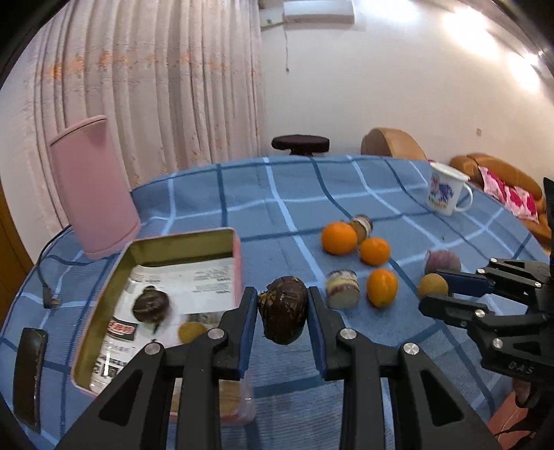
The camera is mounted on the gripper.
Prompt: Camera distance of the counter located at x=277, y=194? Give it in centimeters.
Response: approximately 41.4 centimeters

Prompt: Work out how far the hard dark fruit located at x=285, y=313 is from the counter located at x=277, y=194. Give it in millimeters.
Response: approximately 338 millimeters

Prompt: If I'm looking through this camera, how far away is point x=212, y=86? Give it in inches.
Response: approximately 52.3 inches

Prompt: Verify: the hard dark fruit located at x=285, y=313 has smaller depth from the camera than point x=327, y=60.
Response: yes

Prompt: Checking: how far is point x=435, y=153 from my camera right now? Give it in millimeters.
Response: approximately 2067 millimeters

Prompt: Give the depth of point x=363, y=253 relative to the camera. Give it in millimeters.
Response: approximately 250 millimeters

